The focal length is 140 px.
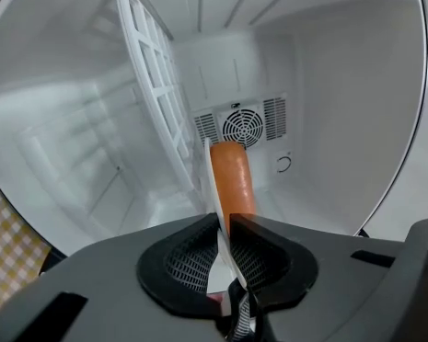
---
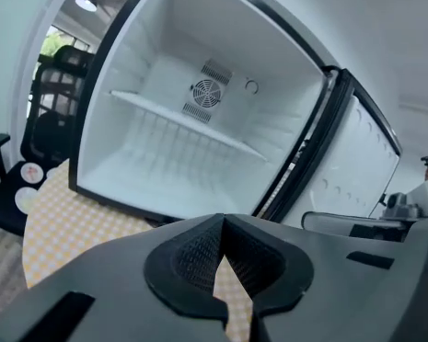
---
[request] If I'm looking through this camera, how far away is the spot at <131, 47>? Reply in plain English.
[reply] 0.154 m from the camera.
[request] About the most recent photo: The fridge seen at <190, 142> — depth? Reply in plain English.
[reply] The depth is 0.427 m.
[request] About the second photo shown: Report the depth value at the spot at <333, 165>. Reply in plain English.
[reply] The depth is 0.245 m.
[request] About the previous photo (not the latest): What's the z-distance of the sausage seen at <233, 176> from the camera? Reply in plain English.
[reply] Somewhere near 0.133 m.
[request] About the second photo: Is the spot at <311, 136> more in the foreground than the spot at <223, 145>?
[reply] yes
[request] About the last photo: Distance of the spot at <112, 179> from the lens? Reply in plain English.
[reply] 0.261 m, roughly.
